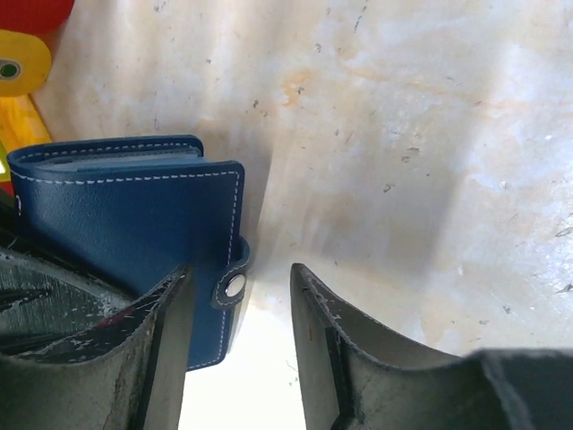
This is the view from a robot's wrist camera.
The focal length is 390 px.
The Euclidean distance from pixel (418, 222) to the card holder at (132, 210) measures 9.9 cm.
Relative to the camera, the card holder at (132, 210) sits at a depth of 13.0 cm.
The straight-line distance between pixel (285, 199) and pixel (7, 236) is 9.8 cm.
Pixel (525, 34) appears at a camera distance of 11.5 cm.
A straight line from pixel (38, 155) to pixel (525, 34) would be 15.5 cm long.
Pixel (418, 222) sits 13.8 cm from the camera.
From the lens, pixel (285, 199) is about 15.8 cm away.
